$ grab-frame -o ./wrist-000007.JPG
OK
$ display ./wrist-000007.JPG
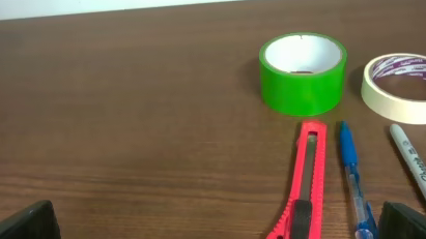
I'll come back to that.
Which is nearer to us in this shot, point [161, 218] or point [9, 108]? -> Point [161, 218]
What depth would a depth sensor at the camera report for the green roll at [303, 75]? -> Roughly 31.7 centimeters
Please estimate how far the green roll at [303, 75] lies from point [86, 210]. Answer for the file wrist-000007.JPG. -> Roughly 23.0 centimeters
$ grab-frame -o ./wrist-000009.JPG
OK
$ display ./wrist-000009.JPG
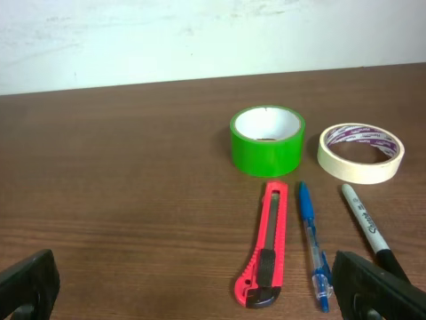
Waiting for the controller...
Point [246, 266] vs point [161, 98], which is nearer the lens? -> Point [246, 266]
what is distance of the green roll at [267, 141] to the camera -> Roughly 32.6 centimeters
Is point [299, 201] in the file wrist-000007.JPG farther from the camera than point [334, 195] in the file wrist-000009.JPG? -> No
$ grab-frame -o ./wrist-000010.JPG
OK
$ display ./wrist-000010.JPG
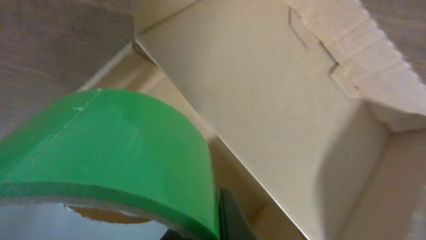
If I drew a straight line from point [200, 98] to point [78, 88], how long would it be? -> Roughly 16.8 centimeters
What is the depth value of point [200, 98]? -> Roughly 14.9 centimeters
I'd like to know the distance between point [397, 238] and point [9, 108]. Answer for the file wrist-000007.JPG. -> Roughly 46.7 centimeters
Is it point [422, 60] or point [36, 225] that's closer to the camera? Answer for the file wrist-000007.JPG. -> Point [36, 225]
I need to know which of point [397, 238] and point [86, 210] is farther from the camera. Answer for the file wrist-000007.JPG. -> Point [86, 210]
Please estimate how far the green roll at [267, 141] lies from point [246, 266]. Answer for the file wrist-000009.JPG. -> Roughly 13.6 centimeters
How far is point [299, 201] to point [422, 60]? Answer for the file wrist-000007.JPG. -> Roughly 22.4 centimeters
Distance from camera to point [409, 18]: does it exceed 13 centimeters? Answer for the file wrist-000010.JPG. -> Yes
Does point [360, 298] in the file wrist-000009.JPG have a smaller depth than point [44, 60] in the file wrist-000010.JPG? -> Yes
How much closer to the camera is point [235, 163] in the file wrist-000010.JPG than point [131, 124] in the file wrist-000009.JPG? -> 24.9 centimeters
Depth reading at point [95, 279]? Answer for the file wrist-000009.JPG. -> Roughly 26.4 centimeters
